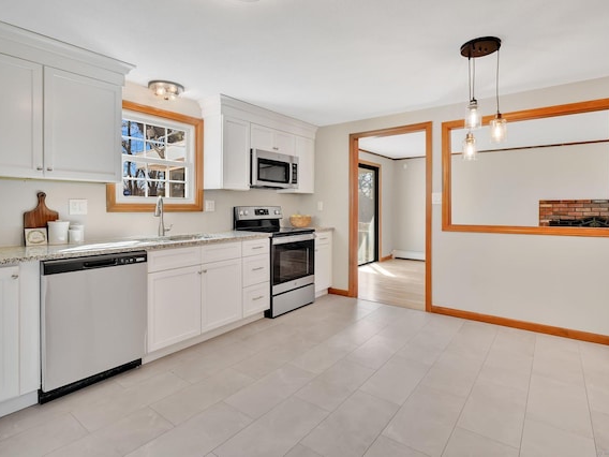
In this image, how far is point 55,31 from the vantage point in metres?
2.17

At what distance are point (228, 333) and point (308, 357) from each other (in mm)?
919

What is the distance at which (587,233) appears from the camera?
298 centimetres

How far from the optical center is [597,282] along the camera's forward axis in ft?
9.67

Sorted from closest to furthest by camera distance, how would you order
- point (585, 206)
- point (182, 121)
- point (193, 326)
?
point (193, 326) → point (182, 121) → point (585, 206)

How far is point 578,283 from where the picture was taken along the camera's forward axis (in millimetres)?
3030

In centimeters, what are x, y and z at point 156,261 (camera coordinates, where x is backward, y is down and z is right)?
(-257, 24, -110)

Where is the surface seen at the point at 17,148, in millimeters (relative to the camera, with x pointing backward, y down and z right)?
(-2205, -505, -1810)

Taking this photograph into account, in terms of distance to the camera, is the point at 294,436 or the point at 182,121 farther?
the point at 182,121

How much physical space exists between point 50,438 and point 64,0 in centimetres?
228

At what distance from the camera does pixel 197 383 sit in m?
2.30

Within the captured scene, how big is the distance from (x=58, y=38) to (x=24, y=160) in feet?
2.69

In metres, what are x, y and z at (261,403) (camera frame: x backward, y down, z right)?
(-2.05, 1.04, -0.26)

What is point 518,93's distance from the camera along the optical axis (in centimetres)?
327

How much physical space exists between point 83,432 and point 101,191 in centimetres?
179

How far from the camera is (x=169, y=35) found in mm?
2242

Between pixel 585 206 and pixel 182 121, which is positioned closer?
pixel 182 121

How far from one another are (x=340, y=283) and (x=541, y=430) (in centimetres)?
288

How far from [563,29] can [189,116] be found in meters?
3.10

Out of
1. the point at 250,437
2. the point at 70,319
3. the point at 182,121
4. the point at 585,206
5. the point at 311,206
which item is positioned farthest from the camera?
the point at 585,206

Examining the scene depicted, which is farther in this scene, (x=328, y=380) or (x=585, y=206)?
(x=585, y=206)

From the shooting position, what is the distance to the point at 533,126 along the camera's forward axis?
4.84m

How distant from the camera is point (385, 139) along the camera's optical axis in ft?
18.7
